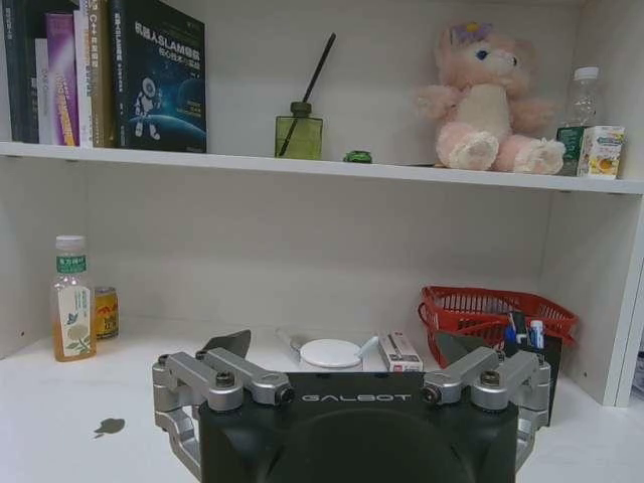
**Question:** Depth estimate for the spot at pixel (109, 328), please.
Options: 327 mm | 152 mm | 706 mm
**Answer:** 706 mm

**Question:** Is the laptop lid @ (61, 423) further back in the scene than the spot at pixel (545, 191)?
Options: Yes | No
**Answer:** No

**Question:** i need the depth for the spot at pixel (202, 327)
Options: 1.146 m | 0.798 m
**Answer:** 0.798 m

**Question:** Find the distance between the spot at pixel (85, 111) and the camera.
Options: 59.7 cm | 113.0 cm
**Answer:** 59.7 cm

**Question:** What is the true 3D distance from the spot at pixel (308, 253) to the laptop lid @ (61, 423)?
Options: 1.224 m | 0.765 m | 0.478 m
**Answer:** 0.478 m

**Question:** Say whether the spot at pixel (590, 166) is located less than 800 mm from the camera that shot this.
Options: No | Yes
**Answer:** Yes

